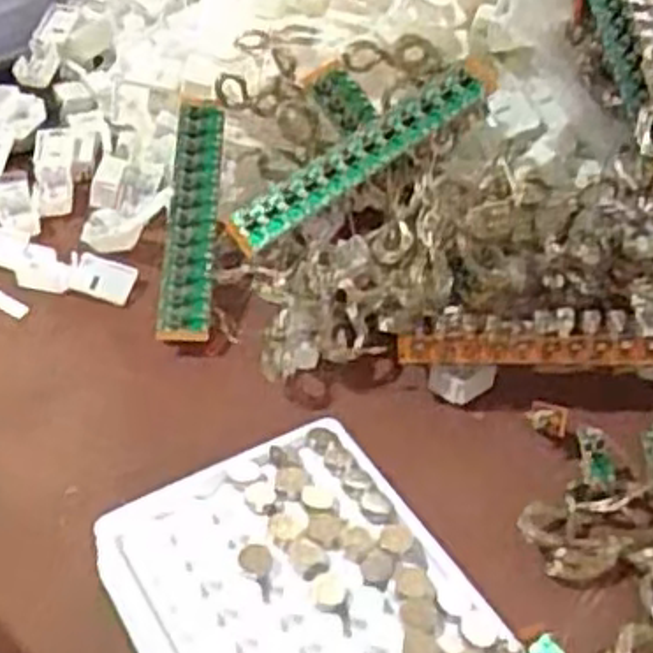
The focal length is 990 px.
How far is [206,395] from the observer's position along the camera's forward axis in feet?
1.358

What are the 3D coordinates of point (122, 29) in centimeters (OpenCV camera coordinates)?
(-11.9, -17.4, 57.4)

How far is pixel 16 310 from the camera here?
453 millimetres

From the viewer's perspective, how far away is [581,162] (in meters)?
0.495

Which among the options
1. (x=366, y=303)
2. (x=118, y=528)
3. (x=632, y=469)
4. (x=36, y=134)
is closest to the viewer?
(x=118, y=528)

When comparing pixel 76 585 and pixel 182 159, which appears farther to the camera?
pixel 182 159

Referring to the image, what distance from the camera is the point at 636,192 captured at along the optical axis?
0.419 metres

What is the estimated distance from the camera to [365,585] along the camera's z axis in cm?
32.3

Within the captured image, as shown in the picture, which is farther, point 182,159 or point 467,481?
point 182,159

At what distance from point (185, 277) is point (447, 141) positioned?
13.0cm

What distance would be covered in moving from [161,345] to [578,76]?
0.244 meters

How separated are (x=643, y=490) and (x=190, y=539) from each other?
163 millimetres

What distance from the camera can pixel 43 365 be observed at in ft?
1.398

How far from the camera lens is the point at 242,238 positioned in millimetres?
420

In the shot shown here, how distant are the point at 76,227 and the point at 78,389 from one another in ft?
0.356

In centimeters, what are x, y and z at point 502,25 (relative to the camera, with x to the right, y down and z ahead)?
(9.2, -15.7, 51.3)

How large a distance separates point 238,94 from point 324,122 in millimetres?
55

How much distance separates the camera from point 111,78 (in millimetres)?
554

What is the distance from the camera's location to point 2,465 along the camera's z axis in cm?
39.2

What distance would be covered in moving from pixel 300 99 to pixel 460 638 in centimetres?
26.4

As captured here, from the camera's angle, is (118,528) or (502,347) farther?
(502,347)

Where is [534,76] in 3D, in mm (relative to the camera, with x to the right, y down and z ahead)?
(107, -129, 509)

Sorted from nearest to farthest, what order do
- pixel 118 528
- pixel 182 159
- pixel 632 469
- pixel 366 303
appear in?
pixel 118 528
pixel 632 469
pixel 366 303
pixel 182 159
